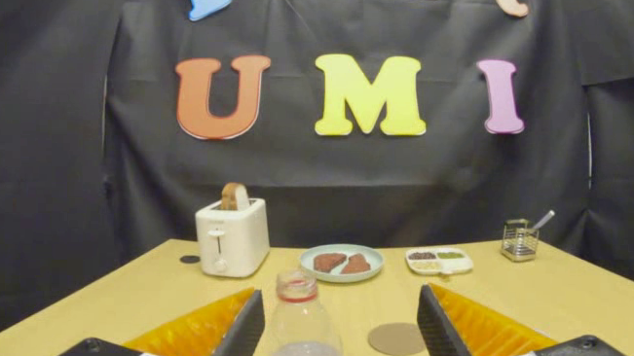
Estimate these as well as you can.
depth at the small divided dish at (439, 261): 68.8 centimetres
distance camera to point (424, 354): 35.5 centimetres
measured distance point (175, 53) to the small divided dish at (439, 261): 108.4 centimetres
shallower of point (420, 194) and the white toaster at (232, 237): the white toaster at (232, 237)
the white toaster at (232, 237)–the wooden table at (585, 294) distance: 76.2 centimetres
camera depth of the round brown coaster at (395, 338): 39.9 centimetres
the wooden table at (585, 294) distance from viewpoint: 43.9 centimetres
farther of point (236, 251) and point (329, 177): point (329, 177)
